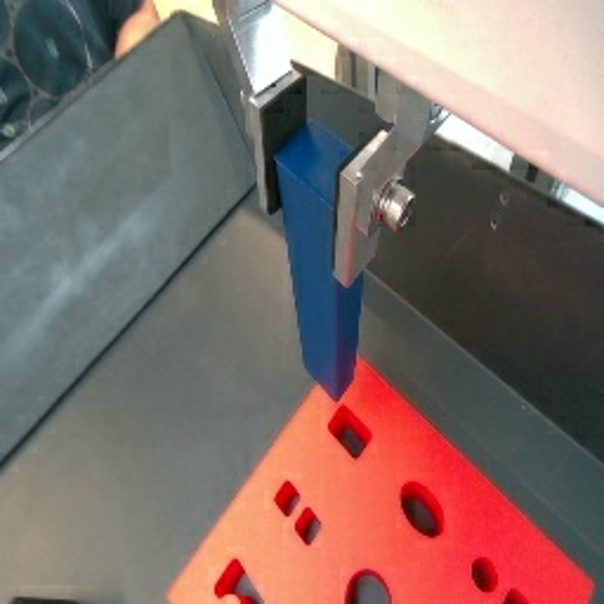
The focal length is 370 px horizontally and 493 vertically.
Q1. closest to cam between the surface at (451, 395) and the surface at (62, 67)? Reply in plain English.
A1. The surface at (451, 395).

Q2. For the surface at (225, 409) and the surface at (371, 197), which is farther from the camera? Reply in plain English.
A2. That would be the surface at (225, 409).

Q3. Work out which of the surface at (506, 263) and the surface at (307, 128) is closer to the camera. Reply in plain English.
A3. That's the surface at (307, 128).

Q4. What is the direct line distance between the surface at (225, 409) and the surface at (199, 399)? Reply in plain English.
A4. Straight line: 3.4 cm.

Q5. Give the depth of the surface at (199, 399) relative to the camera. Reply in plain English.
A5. That's 42.7 cm.

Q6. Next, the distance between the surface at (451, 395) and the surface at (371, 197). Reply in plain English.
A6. Roughly 31.8 cm.

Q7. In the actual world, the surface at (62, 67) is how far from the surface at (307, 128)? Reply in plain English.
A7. Just about 79.3 cm.

